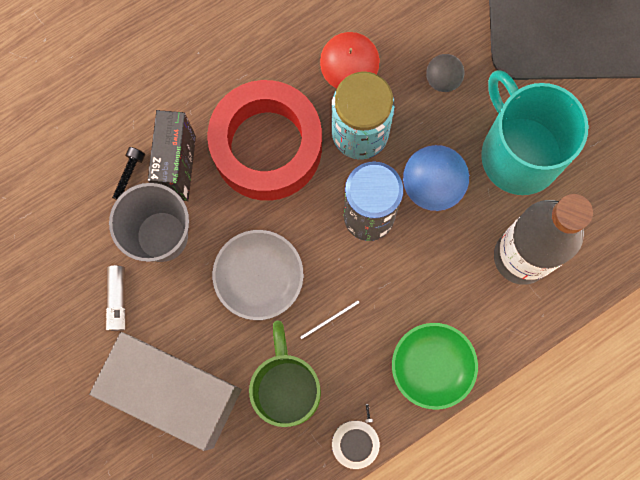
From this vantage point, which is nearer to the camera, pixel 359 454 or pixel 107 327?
pixel 359 454

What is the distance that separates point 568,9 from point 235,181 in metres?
0.40

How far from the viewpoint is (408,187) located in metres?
1.04

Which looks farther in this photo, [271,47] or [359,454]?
[271,47]

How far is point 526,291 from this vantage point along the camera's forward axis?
1.07 meters

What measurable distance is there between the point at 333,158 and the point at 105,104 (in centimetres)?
25.0

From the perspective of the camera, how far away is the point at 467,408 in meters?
1.69

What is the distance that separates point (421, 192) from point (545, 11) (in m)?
0.25

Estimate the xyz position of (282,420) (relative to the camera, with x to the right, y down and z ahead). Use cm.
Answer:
(-3.8, 18.2, 104.5)

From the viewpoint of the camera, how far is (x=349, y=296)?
1.07 meters

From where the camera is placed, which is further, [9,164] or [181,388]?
[9,164]

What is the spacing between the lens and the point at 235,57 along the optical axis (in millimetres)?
1115

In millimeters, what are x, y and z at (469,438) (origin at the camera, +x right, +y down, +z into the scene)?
(242, 321, 1681)

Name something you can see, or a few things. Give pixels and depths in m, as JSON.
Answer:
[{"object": "box", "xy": [165, 392], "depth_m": 0.973}, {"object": "ball", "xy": [436, 178], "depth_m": 1.023}]

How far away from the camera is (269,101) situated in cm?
106.5

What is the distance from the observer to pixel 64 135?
3.615 ft

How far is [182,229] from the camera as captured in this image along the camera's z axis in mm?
1079

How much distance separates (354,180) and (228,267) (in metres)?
0.19
